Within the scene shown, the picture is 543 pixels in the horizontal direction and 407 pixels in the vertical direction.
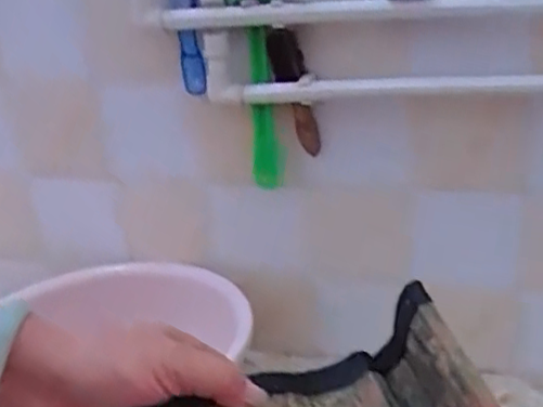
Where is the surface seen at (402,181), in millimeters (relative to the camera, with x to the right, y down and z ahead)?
(167, -28, 899)

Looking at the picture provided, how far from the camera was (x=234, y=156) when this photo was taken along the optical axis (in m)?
0.877

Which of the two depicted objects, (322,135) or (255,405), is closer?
(255,405)

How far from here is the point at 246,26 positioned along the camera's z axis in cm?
79.8

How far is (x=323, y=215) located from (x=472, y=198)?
0.194 meters

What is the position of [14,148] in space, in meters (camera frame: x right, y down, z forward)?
(-0.353, -0.075, 0.990)

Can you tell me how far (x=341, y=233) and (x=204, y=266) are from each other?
0.190 m

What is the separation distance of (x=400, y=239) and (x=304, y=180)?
0.561 feet

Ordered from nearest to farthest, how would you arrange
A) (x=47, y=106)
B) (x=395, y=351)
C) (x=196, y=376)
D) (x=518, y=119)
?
1. (x=196, y=376)
2. (x=395, y=351)
3. (x=518, y=119)
4. (x=47, y=106)

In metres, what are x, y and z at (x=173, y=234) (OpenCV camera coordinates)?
(-0.130, 0.041, 0.948)

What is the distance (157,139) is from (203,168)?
0.227 ft

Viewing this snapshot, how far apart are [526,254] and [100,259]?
58.4cm

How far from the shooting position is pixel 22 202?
3.302 feet

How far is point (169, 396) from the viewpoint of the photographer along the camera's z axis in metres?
0.364

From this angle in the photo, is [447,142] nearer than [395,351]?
No

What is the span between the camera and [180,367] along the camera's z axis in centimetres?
36.9

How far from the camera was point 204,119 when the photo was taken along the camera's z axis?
863 millimetres

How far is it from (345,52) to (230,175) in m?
0.212

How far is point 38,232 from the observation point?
101.0 cm

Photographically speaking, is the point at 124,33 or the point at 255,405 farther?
the point at 124,33

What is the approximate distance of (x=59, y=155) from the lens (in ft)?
3.158

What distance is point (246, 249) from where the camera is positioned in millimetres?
928

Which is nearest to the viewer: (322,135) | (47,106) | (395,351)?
(395,351)
